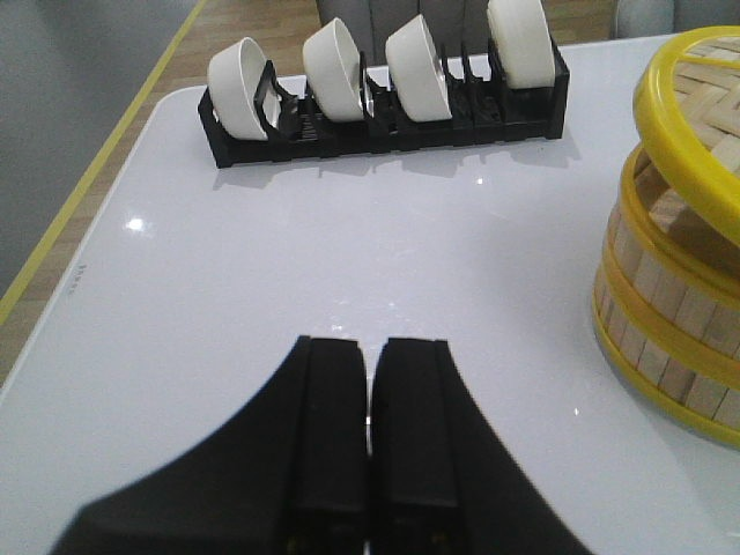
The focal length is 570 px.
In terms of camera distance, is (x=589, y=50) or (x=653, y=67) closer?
(x=653, y=67)

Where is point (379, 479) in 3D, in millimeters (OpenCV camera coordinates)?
(1, 33, 82)

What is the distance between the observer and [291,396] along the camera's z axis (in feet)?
0.303

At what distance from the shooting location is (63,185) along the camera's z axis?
6.788 ft

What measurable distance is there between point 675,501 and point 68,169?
2238mm

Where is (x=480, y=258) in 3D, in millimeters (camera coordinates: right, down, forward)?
(101, 6, 521)

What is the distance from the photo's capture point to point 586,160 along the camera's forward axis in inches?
24.01

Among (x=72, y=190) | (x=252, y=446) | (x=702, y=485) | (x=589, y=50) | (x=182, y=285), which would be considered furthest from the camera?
(x=72, y=190)

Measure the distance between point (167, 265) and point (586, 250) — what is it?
39.8cm

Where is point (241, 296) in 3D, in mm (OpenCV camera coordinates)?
(-119, 41, 518)

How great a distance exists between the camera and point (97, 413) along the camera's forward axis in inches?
17.47

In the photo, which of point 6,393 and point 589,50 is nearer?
point 6,393

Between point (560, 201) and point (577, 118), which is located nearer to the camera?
point (560, 201)

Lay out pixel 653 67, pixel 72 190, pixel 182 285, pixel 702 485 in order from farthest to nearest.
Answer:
1. pixel 72 190
2. pixel 182 285
3. pixel 702 485
4. pixel 653 67

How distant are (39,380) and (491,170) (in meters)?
0.472

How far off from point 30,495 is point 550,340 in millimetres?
395

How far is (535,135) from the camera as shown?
25.28 inches

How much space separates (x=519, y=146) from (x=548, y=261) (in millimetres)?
186

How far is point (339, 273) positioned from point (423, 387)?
0.427m

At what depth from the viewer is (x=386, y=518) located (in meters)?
0.075

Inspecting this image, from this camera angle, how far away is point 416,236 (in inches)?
21.69

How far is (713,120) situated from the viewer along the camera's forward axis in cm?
31.6

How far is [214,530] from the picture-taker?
63 millimetres
